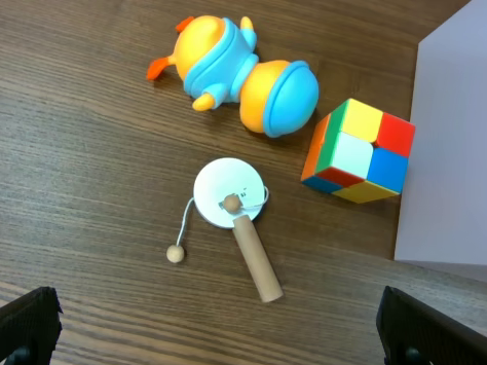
If a robot sorting these two by position mixed up its rule and ordered them left-to-right instead of right-to-left, which comes first, the wooden handle or the colour cube located at column 356, row 166?
(A) the colour cube
(B) the wooden handle

B

To decrease the gap between the colour cube located at column 356, row 166 and the wooden handle by moving only the colour cube located at column 356, row 166, do I sweep it left or right in the image?
(A) right
(B) left

B

Suppose the image is mirrored top-to-bottom; is the colour cube located at column 356, row 166 then positioned lower in it than the wooden handle?
(A) no
(B) yes

B

